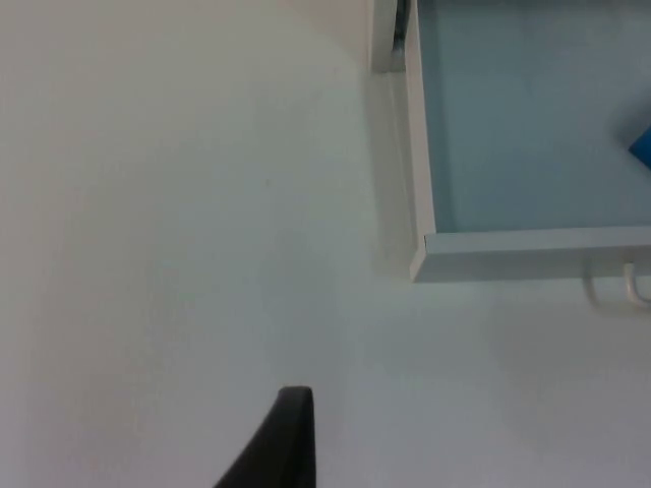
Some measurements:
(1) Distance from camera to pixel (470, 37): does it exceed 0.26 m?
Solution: yes
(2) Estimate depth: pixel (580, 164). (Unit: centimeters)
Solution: approximately 43.6 cm
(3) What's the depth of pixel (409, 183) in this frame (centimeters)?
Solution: approximately 43.9 cm
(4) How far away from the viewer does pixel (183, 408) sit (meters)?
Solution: approximately 0.381 m
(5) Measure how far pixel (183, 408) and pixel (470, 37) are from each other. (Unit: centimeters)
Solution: approximately 32.0 cm
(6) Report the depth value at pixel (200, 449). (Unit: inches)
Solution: approximately 14.6 in
